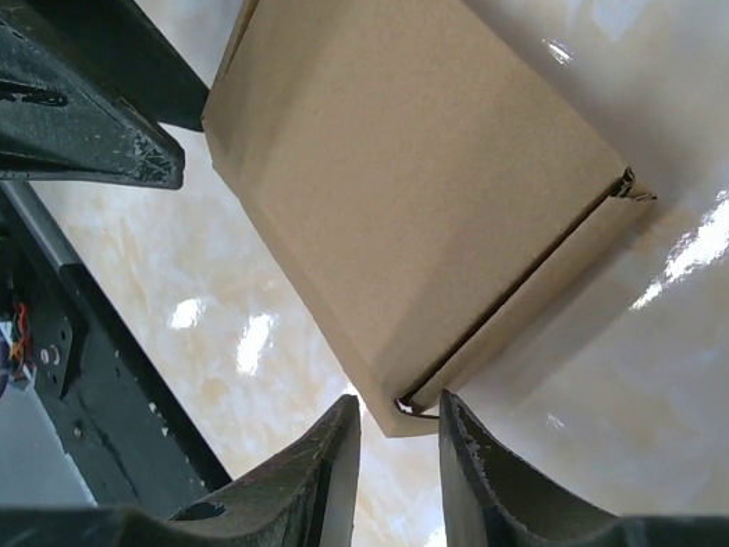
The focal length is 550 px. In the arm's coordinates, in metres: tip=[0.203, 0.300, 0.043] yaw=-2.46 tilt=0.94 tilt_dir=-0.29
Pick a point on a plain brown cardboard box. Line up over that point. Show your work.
Plain brown cardboard box: at (420, 184)
Spot straight below the gripper: (405, 403)
Error right in the image ≈ 0.005 m
Error up in the image ≈ 0.059 m
Image right, in the arm's axes = (cos(yaw), sin(yaw)) = (cos(-2.46), sin(-2.46)) = (-0.777, -0.630)
Image up, in the arm's axes = (-sin(yaw), cos(yaw)) = (0.630, -0.777)
Move = error right × image right + error up × image up = 0.005 × (-0.777, -0.630) + 0.059 × (0.630, -0.777) = (0.033, -0.049) m
Target = tip + move = (0.203, 0.300) + (0.033, -0.049) = (0.236, 0.251) m
Length of the move = √(0.033² + (-0.049)²) = 0.059 m
Lined up already (within 0.02 m)? 0.059 ≥ 0.02, so no
